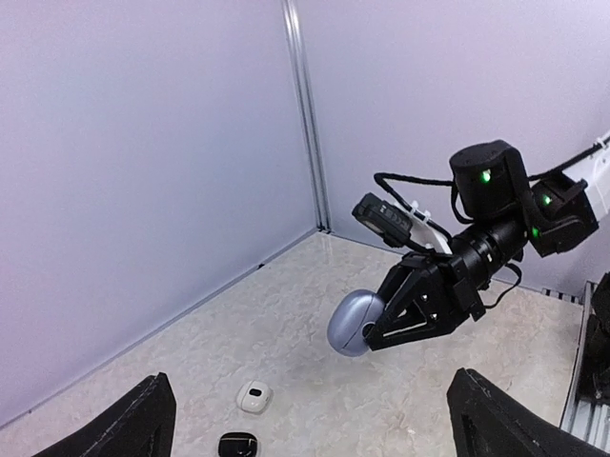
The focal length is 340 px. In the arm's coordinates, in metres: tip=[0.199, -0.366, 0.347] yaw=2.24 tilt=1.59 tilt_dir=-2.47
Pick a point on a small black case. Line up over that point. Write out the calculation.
Small black case: at (236, 444)
Spot straight below the gripper: below the picture
Offset right in the picture ≈ -0.137 m
Offset up in the picture ≈ 0.159 m
Picture right, in the arm's axes = (cos(yaw), sin(yaw)) = (cos(2.24), sin(2.24)) = (-0.620, 0.784)
Picture up, in the arm's axes = (-sin(yaw), cos(yaw)) = (-0.784, -0.620)
Move = offset right × picture right + offset up × picture up = -0.137 × (-0.620, 0.784) + 0.159 × (-0.784, -0.620) = (-0.040, -0.206) m
Goal = tip + move = (0.199, -0.366) + (-0.040, -0.206) = (0.159, -0.572) m
Distance to move = √((-0.040)² + (-0.206)²) = 0.210 m
Lined up before the move (within 0.02 m)? 0.210 ≥ 0.02, so no
